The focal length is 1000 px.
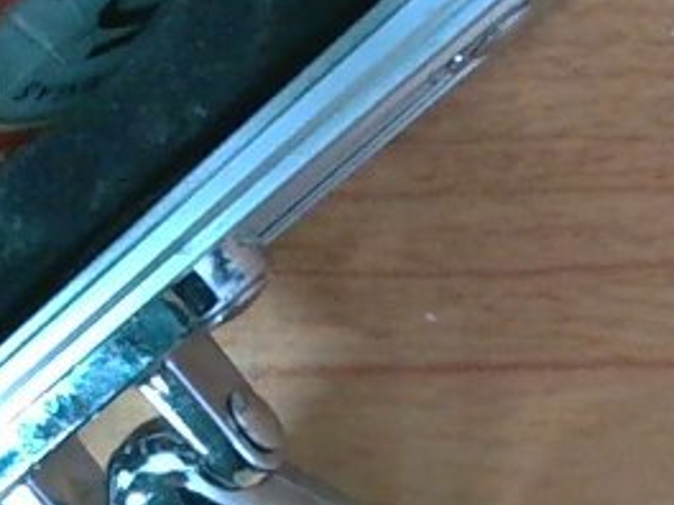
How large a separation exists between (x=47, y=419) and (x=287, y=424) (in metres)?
0.034

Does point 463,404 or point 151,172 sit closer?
point 151,172

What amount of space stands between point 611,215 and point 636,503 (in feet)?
0.089

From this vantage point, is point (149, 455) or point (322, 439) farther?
point (322, 439)

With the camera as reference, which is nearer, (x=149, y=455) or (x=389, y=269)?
(x=149, y=455)

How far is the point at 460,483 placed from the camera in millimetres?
97

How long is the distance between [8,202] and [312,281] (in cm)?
4.1

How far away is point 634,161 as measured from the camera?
8.9 centimetres

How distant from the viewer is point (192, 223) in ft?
0.213

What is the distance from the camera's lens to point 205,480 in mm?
74

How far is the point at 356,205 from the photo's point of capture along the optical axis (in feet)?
0.315

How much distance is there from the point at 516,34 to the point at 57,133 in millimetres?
45

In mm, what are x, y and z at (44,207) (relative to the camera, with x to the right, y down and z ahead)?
(-18, -3, 62)

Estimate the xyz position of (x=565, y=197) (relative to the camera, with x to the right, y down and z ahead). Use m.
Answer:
(0.021, -0.005, 0.091)

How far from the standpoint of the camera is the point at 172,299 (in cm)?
6.8

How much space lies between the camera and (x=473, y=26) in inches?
2.46

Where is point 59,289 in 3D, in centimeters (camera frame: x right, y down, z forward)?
(-1.9, 0.3, 6.9)

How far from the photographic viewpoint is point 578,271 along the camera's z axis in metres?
0.092

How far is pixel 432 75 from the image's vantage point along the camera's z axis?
68mm
